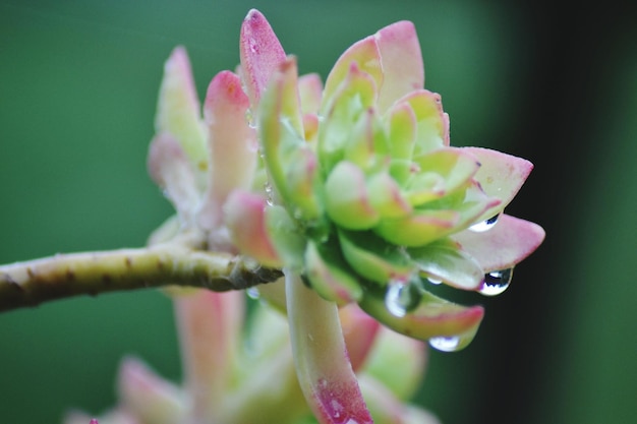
**Question:** The fleshy leaf at 227,144 length? No need to be exact. Write numbers in words.
**Answer:** Twenty-two millimetres

**Question:** What's the actual width across the fleshy leaf at 227,144? No need to be exact. Write numbers in words.
**Answer:** Seven millimetres

**Question:** Check which of the succulent rosette at 381,192 and the fleshy leaf at 227,144 is farther from the camera.
**Answer:** The fleshy leaf

